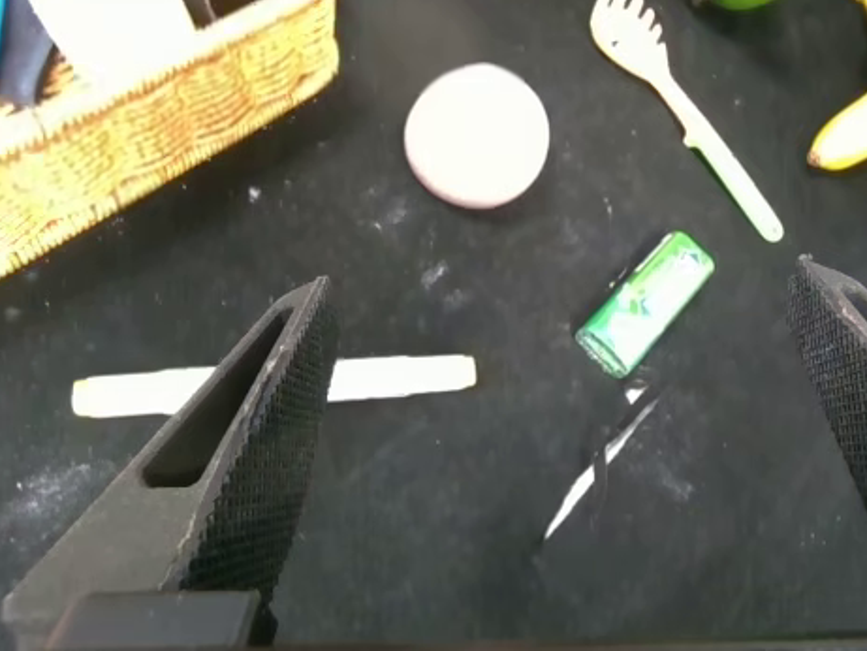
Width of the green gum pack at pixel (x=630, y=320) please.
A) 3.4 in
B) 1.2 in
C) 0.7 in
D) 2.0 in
B) 1.2 in
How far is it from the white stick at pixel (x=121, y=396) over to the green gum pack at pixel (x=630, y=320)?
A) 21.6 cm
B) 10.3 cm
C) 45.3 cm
A) 21.6 cm
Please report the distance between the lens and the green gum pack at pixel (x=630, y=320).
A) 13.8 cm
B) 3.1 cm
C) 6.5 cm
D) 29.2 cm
D) 29.2 cm
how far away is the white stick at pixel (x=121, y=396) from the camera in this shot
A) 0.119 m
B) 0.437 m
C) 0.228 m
C) 0.228 m
